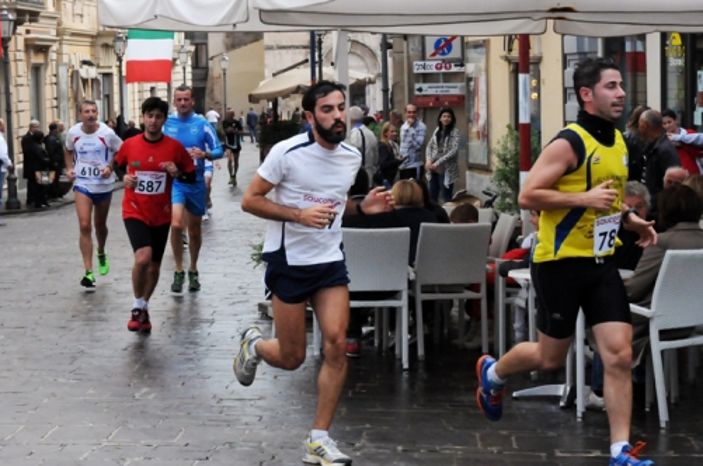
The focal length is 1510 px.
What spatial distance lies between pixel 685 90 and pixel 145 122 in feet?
29.3

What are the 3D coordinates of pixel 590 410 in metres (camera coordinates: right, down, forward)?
(1.31, 0.97, 8.33)

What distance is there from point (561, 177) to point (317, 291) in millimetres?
1289

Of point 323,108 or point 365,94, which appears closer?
point 323,108

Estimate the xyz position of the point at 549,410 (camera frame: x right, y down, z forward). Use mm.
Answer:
(1090, 978, 8381)

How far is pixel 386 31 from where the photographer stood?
11.8 metres

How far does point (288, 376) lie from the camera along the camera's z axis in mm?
9444

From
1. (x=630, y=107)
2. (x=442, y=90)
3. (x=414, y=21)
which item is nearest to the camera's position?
(x=414, y=21)

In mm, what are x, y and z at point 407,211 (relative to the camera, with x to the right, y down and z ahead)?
(377, -146, 10181)

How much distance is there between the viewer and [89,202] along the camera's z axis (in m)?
13.8

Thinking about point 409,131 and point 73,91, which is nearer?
point 409,131

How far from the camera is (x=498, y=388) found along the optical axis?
751 centimetres

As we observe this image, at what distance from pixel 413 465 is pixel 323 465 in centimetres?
43

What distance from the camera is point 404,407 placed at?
8459 millimetres

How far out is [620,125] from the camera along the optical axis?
69.3 ft

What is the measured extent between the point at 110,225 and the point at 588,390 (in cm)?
1621

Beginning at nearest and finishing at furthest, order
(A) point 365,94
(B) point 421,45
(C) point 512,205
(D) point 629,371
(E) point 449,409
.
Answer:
1. (D) point 629,371
2. (E) point 449,409
3. (C) point 512,205
4. (B) point 421,45
5. (A) point 365,94

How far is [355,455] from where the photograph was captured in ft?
23.9

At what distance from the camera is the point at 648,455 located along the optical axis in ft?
24.0

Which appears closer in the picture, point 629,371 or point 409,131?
point 629,371

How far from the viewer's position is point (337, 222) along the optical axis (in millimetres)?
7305

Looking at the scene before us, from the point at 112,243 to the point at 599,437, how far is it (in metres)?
13.1

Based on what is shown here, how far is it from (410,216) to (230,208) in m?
17.8
